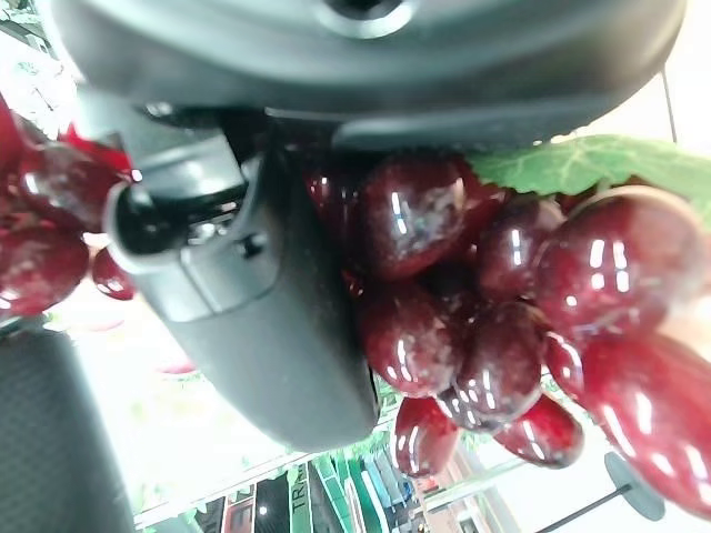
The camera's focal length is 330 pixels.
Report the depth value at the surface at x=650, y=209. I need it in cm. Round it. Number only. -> 6
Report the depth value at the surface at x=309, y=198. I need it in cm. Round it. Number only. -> 7
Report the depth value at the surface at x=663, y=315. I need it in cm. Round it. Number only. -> 6
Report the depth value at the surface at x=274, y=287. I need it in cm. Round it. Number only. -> 6
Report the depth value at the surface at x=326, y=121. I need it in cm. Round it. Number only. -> 6
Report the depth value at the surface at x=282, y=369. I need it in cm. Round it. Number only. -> 8
